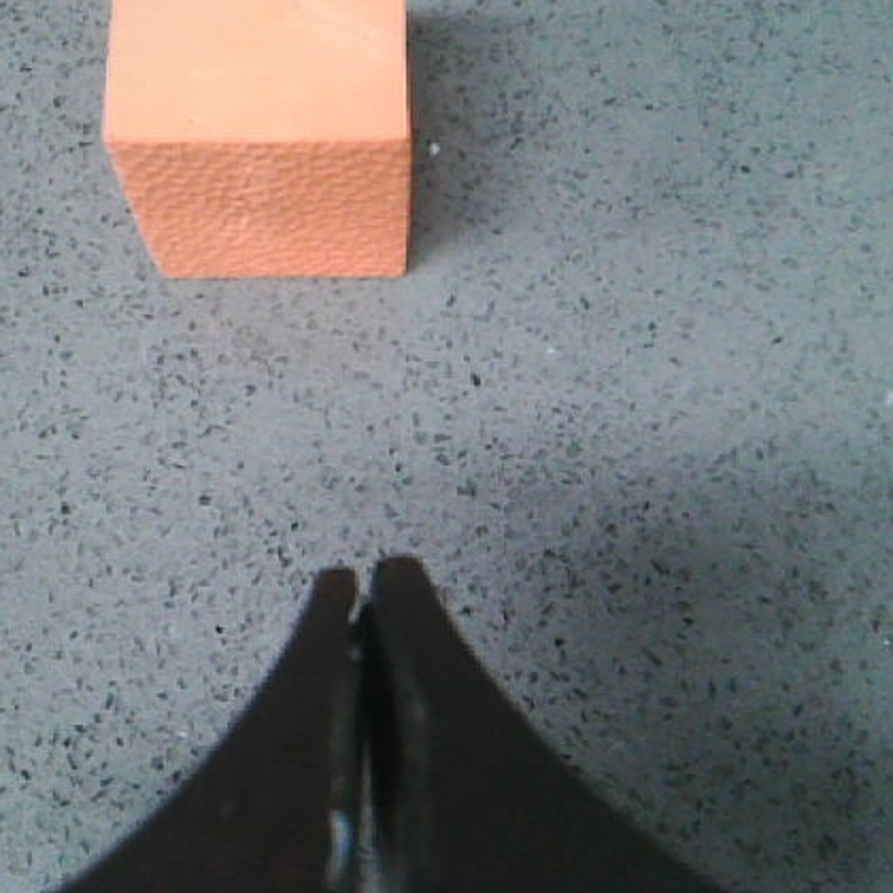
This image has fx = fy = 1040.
* **the orange cube at (256, 107) side-to-side offset:** Left: 2.5 cm.
* **the orange cube at (256, 107) depth:** 20.2 cm.
